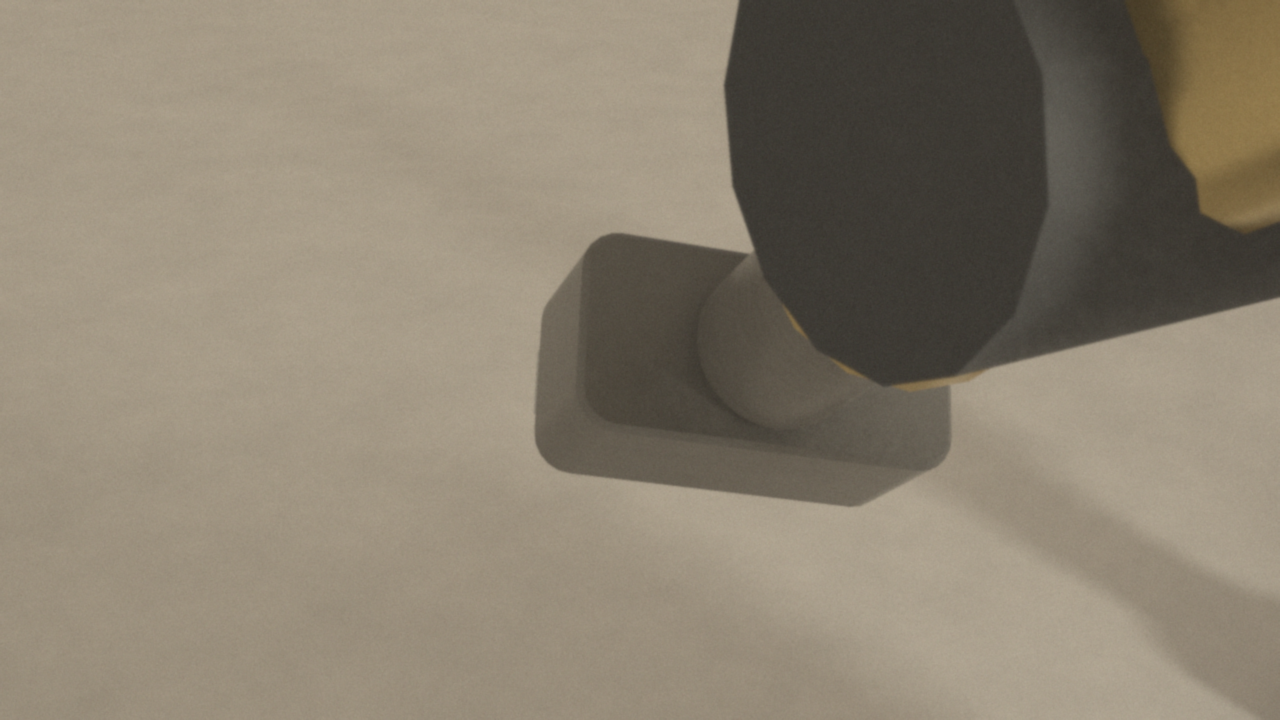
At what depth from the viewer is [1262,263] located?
0.937 ft

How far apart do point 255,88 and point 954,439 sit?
962 millimetres

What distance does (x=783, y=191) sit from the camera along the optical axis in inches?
11.91

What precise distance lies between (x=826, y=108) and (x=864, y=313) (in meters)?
0.036

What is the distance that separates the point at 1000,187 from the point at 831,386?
139 mm

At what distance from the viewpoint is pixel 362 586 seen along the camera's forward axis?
72.2 cm

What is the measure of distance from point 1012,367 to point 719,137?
1.808ft

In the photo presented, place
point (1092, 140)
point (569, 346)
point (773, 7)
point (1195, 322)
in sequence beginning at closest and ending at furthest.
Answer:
point (1092, 140), point (773, 7), point (569, 346), point (1195, 322)

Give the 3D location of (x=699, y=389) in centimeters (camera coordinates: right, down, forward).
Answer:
(1.5, 0.8, 42.2)

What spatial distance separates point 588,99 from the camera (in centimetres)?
159.0

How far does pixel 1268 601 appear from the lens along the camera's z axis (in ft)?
2.371

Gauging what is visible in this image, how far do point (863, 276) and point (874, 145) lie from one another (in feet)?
0.076

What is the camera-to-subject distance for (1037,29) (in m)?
0.244

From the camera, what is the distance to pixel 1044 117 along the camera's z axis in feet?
0.797

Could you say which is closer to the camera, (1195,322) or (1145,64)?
(1145,64)

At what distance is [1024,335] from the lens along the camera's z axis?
0.875ft

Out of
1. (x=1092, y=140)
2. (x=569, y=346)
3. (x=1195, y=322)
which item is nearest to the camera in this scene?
(x=1092, y=140)

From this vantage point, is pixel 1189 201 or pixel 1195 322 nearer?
pixel 1189 201

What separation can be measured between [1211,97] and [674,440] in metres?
0.196

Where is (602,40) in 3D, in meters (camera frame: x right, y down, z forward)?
(-0.042, -0.358, 1.860)

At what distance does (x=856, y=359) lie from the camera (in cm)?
29.3

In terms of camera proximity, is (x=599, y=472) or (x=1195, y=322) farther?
(x=1195, y=322)

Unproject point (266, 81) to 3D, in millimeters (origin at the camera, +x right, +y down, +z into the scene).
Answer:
(-369, -275, 1640)
